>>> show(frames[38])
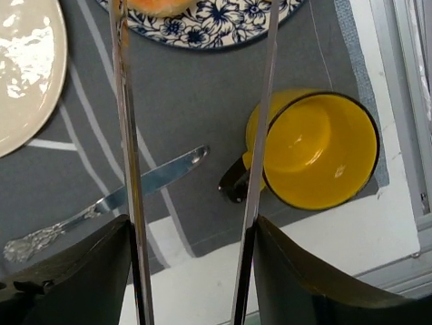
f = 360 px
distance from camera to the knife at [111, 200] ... 33.7 cm
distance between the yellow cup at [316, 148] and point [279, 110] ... 10.3 cm
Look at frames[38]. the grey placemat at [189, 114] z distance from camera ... 32.3 cm
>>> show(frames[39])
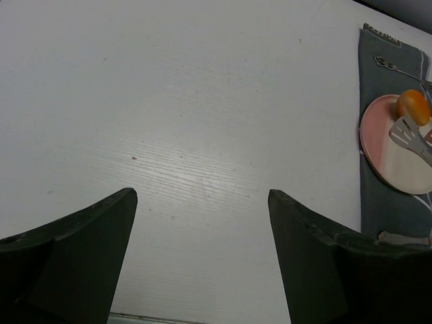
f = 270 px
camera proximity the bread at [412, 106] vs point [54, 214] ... point [54, 214]
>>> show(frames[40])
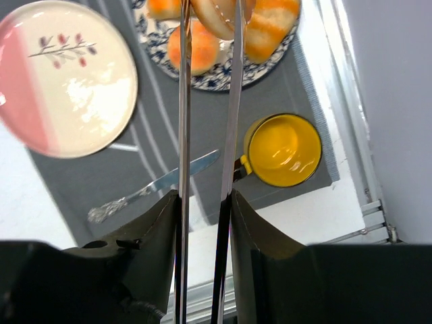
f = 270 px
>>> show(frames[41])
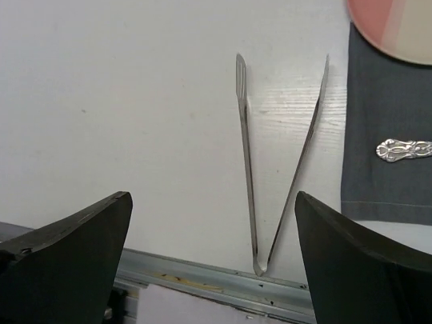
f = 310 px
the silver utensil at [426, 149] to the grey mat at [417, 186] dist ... 4.0 cm
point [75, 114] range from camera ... 52.8 cm
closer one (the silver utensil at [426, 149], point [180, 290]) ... the silver utensil at [426, 149]
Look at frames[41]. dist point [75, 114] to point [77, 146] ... 5.5 cm
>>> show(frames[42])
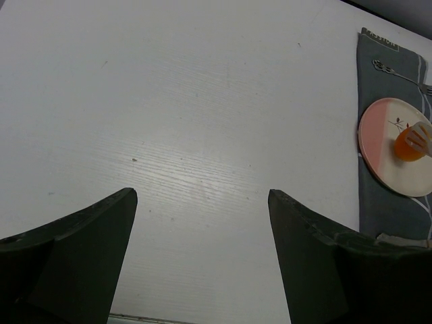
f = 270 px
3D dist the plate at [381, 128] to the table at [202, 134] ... 37.6 cm
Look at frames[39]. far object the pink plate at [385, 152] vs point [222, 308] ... the pink plate at [385, 152]
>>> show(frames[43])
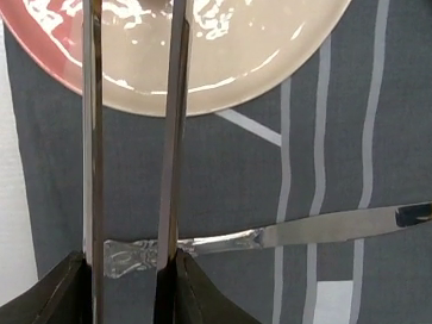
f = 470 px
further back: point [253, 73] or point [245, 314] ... point [253, 73]
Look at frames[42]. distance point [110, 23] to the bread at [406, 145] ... 58.0 cm
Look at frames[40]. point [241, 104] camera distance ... 37.8 cm
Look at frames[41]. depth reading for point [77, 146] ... 52.3 cm
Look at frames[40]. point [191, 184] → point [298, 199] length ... 16.5 cm
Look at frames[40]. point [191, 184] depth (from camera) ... 39.9 cm
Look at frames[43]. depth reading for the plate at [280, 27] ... 27.3 cm
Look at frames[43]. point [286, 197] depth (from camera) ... 29.8 cm
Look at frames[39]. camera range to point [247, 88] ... 47.7 cm
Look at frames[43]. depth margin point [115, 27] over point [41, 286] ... 15.5 cm
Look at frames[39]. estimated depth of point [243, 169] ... 43.6 cm
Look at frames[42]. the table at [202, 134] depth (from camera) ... 43.7 cm
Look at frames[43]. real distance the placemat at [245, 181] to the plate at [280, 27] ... 9.0 cm
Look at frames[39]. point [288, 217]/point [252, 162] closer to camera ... point [288, 217]
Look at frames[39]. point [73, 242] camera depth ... 8.3 cm
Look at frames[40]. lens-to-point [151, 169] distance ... 39.5 cm
